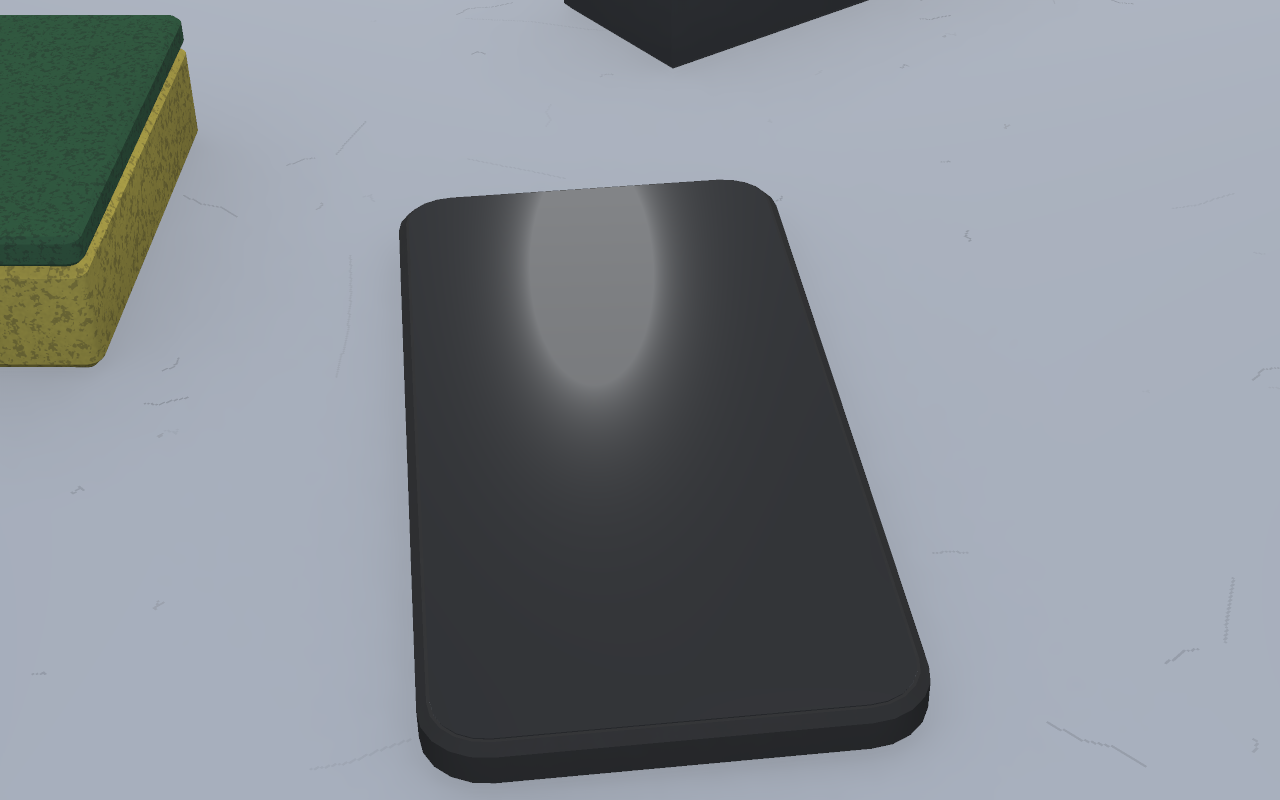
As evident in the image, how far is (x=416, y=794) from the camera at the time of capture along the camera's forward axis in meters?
0.28

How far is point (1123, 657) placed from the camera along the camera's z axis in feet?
1.00

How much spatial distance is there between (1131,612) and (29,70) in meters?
0.24

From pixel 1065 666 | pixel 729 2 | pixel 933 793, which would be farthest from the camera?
pixel 729 2

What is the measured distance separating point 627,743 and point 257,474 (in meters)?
0.09

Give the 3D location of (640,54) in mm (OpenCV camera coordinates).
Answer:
(0, -79, 469)

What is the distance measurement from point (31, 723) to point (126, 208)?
120 millimetres

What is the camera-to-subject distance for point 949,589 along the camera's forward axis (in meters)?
0.32

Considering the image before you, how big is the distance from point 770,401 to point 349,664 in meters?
0.09

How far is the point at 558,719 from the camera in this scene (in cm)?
28.4

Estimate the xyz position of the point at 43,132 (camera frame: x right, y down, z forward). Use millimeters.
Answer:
(-111, -50, 383)

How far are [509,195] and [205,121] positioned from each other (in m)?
0.08

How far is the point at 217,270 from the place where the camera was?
1.297 ft

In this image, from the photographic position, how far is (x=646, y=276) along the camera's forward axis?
0.38 metres

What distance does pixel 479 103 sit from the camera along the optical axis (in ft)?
1.48

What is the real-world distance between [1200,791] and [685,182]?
0.17 metres

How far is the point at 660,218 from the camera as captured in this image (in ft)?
1.29

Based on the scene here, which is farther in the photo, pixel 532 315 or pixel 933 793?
pixel 532 315

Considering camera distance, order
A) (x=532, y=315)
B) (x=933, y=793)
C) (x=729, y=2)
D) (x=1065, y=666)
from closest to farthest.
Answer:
(x=933, y=793)
(x=1065, y=666)
(x=532, y=315)
(x=729, y=2)

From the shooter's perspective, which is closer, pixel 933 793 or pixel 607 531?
pixel 933 793

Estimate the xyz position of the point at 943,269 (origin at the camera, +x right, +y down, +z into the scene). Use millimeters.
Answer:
(58, -25, 393)

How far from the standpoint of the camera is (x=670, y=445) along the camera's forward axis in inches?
13.18
